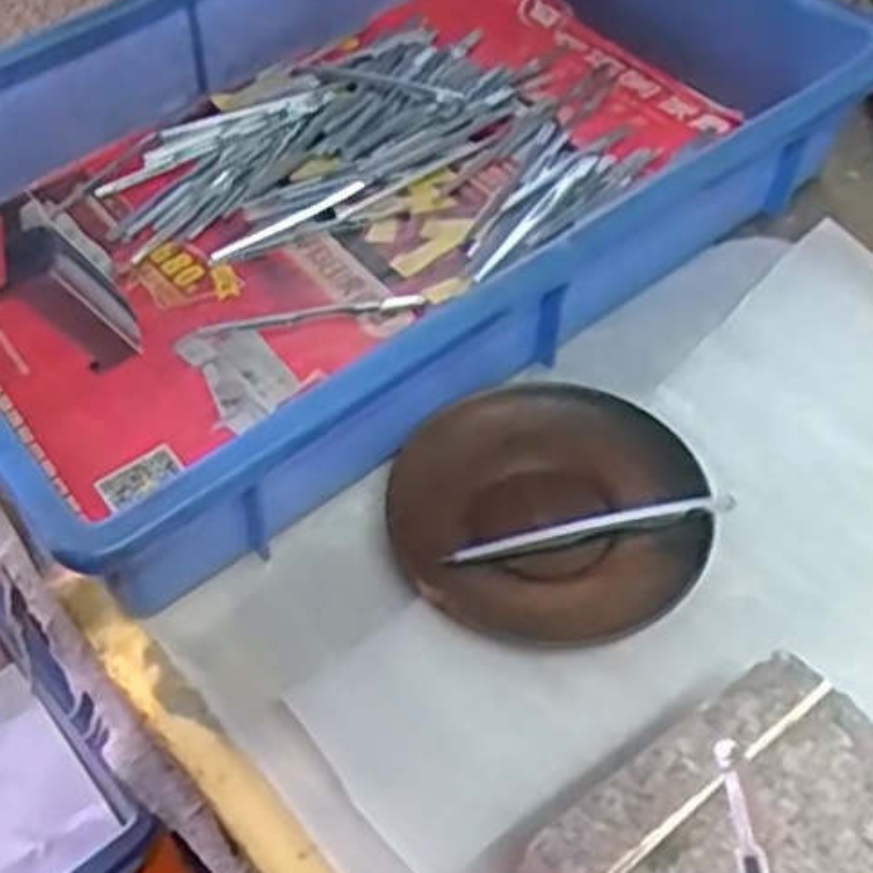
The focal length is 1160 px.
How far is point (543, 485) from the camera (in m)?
0.422
